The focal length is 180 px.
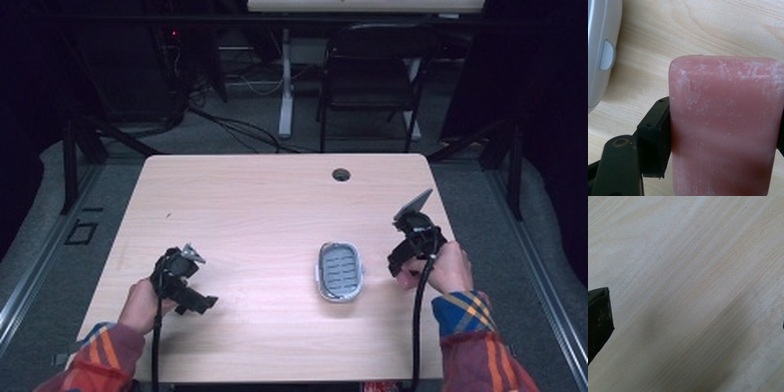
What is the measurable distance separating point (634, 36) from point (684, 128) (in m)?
0.124

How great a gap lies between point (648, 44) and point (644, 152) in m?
0.116

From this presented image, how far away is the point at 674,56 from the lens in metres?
0.161

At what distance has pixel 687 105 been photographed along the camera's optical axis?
0.067m

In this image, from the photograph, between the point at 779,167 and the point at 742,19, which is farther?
the point at 779,167

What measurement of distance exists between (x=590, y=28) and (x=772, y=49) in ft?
0.435

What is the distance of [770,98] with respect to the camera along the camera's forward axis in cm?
6.1

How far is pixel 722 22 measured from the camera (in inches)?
5.78

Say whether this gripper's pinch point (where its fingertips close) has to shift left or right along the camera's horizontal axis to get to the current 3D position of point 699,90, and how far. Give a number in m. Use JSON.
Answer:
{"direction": "left", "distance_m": 0.017}

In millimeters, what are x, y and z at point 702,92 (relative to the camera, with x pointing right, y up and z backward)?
(6, 2, -64)

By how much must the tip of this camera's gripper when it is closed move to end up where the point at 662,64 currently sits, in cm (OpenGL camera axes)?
(-4.3, 3.7, -5.5)

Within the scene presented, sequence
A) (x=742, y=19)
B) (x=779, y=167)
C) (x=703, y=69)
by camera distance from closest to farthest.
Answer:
(x=703, y=69)
(x=742, y=19)
(x=779, y=167)

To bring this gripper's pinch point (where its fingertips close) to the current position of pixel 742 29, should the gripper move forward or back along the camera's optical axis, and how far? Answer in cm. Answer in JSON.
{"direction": "forward", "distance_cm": 3.4}

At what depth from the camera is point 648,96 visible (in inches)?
6.89

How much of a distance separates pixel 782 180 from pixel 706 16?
0.563 feet

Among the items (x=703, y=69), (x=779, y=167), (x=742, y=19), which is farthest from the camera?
(x=779, y=167)

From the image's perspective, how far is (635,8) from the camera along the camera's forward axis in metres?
0.159

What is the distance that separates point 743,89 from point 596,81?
0.355ft

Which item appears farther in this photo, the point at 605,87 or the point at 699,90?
the point at 605,87

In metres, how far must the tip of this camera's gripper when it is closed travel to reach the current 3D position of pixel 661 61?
0.080

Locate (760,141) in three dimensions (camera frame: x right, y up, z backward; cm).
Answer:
(2.9, -1.7, -6.6)

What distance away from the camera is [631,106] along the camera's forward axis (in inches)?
7.12

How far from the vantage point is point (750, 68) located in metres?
0.061

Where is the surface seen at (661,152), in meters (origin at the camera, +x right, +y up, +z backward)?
(-0.009, -0.022, -0.071)

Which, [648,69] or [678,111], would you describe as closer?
[678,111]

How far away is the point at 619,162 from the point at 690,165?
0.028 m

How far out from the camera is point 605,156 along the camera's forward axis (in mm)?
61
